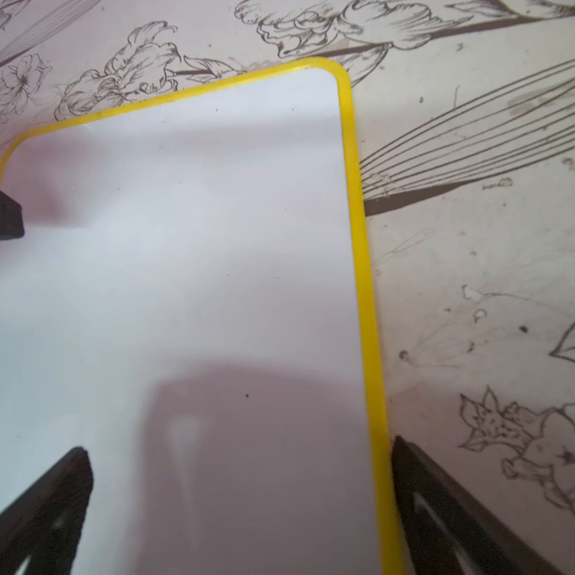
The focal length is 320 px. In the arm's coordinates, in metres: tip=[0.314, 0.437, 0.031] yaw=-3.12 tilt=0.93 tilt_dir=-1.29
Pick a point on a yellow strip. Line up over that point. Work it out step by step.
Yellow strip: at (387, 516)
Going straight down, the gripper lands at: (258, 462)
Error right in the picture ≈ 0.039 m
Error up in the picture ≈ -0.013 m
Picture right, in the arm's axes = (cos(yaw), sin(yaw)) = (cos(-3.12), sin(-3.12)) = (-1.000, -0.022)
Picture up, in the arm's axes = (-sin(yaw), cos(yaw)) = (0.022, -1.000)
Move = error right * picture right + error up * picture up = 0.039 * (-1.000, -0.022) + (-0.013) * (0.022, -1.000) = (-0.039, 0.012) m
New position = tip + move = (0.314, 0.437) + (-0.039, 0.012) = (0.275, 0.449) m
Distance to move = sqrt((-0.039)^2 + 0.012^2) = 0.041 m
Lined up before moving (within 0.02 m)? 0.041 >= 0.02, so no
